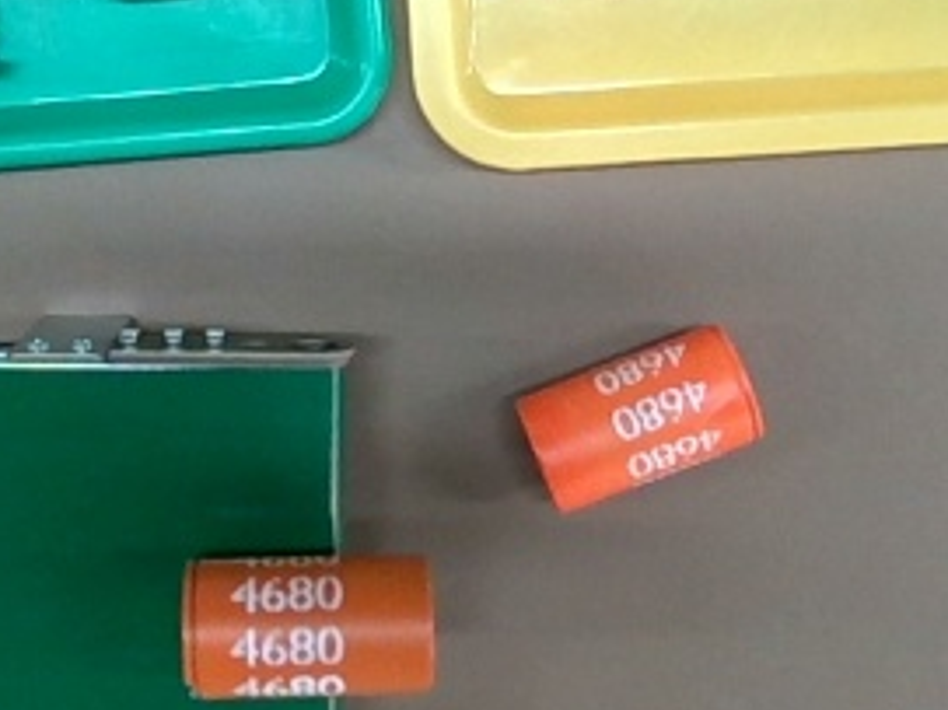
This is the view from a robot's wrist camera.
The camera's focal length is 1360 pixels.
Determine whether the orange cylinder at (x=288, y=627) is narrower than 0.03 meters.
no
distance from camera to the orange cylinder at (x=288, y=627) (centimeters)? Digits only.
42.9
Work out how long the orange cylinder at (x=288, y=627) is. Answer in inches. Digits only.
3.1
